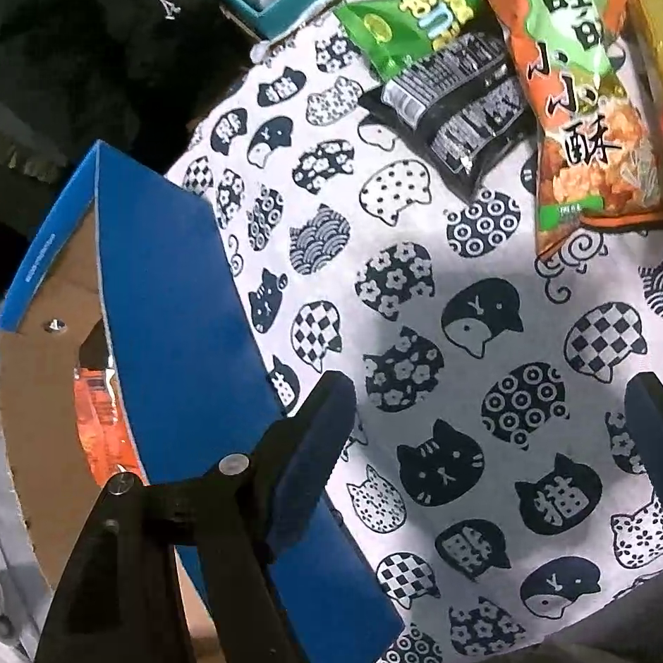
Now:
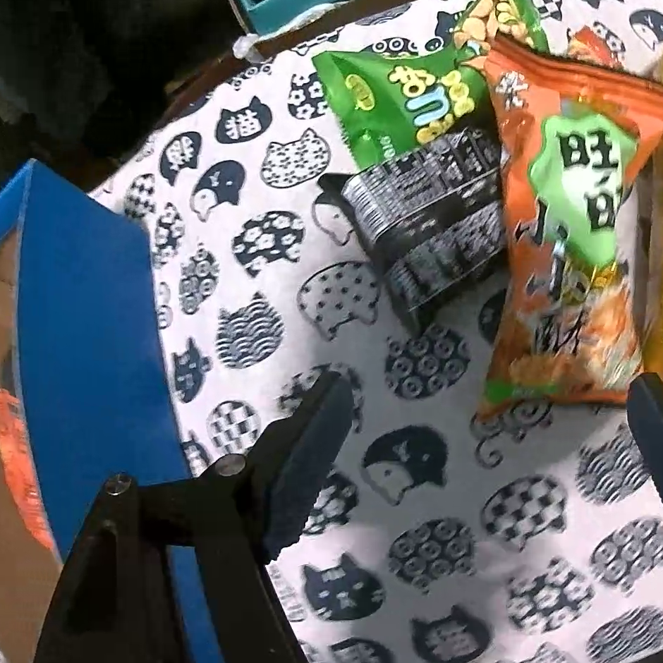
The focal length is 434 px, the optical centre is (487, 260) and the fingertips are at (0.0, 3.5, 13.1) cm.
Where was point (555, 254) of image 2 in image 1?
[562, 76]
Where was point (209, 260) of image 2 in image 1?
[273, 195]
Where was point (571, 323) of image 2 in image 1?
[593, 131]
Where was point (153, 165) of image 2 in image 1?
[204, 147]
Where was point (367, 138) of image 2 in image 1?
[392, 63]
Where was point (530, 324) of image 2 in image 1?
[559, 138]
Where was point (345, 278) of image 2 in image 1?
[398, 174]
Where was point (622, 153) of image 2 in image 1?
out of view
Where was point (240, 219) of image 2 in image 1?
[295, 155]
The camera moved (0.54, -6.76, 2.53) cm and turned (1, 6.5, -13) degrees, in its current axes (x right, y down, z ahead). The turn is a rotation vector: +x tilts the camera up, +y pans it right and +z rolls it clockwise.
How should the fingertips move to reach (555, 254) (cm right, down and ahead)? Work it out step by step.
In image 1: (562, 76)
Lens distortion: too large to triangulate
Depth ≈ 15.3 cm
Right of the camera = (x − centre x) × depth / focal length = (555 − 487) × 15.3 / 434 = 2.4 cm
Down from the camera = (y − centre y) × depth / focal length = (254 − 260) × 15.3 / 434 = -0.2 cm
From the fingertips = (right, down, depth) − fingertips = (2.4, -0.2, 15.3) − (0.0, 3.5, 13.1) = (2.4, -3.7, 2.2) cm
Between the fingers? no
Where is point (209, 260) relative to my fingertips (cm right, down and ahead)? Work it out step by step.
In image 1: (273, 195)
Lens distortion: too large to triangulate
Depth ≈ 20.3 cm
Right of the camera ≈ -15.3 cm
Down from the camera ≈ 0.0 cm
From the fingertips = (right, down, depth) − fingertips = (-15.3, 0.0, 20.3) − (0.0, 3.5, 13.1) = (-15.3, -3.5, 7.2) cm
Between the fingers? no
